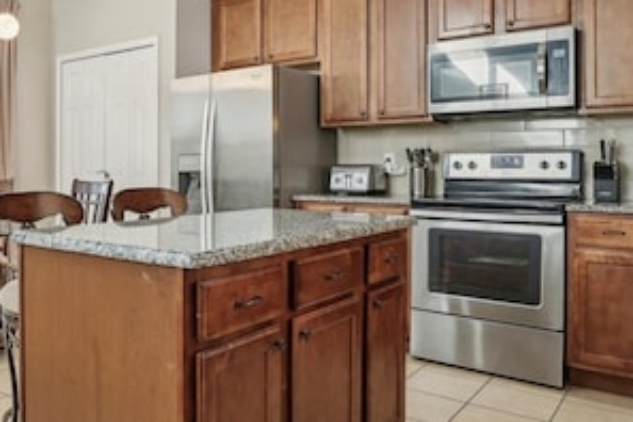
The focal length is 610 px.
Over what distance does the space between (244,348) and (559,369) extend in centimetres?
237

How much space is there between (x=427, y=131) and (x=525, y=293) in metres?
1.31

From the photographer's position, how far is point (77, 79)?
5.10 meters

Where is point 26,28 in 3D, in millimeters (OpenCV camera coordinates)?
(-2604, -1642, 5048)

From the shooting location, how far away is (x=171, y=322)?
133 cm

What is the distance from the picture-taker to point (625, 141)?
3.77 metres

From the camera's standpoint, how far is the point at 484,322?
3573 mm

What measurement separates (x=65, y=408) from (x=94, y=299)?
1.07ft

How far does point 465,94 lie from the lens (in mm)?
3827

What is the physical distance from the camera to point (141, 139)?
15.6 ft

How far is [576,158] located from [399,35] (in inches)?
49.4

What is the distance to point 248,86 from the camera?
4058 millimetres

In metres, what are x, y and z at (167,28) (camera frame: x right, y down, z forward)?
(-1.16, -1.41, 4.52)

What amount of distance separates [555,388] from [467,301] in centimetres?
57

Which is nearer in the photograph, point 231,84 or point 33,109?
point 231,84

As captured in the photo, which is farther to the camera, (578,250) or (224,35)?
(224,35)

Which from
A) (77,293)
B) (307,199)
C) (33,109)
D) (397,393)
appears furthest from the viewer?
(33,109)

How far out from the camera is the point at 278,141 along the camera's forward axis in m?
4.01

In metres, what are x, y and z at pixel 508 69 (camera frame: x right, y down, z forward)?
(1.04, -0.81, 3.71)

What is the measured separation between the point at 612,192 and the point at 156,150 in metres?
3.00

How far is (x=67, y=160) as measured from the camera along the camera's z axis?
5214 millimetres

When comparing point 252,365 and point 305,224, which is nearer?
point 252,365

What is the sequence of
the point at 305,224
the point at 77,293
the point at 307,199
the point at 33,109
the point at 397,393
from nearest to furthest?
the point at 77,293, the point at 305,224, the point at 397,393, the point at 307,199, the point at 33,109
